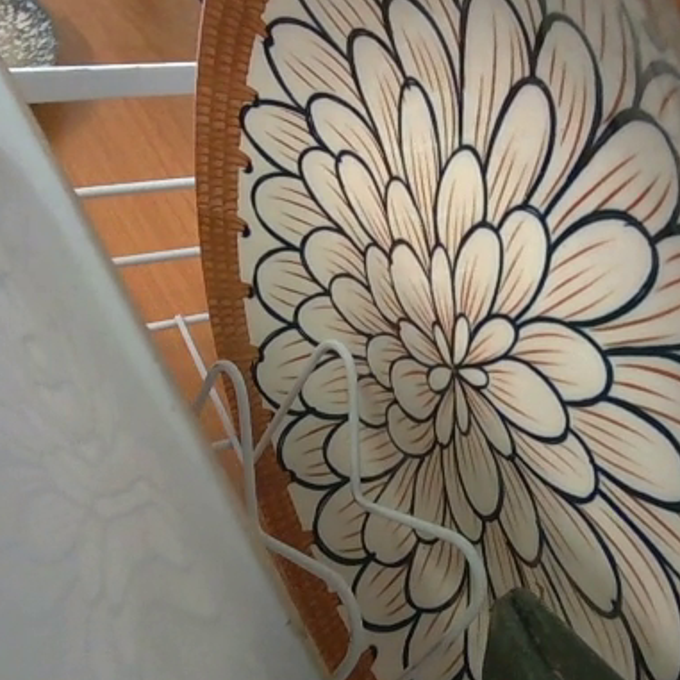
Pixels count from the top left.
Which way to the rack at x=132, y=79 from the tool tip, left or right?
I'm going with left.
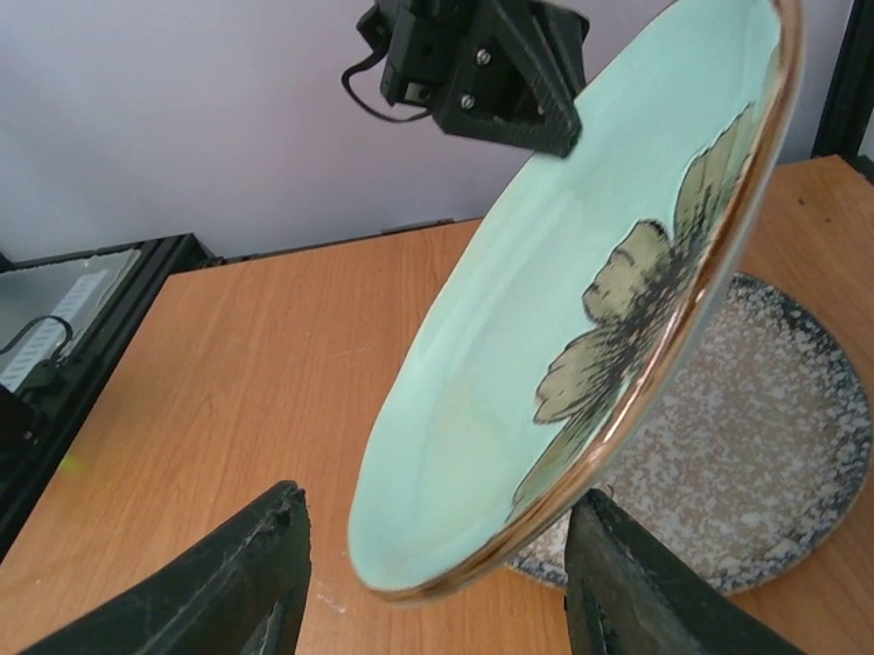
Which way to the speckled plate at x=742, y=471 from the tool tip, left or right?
I'm going with right.
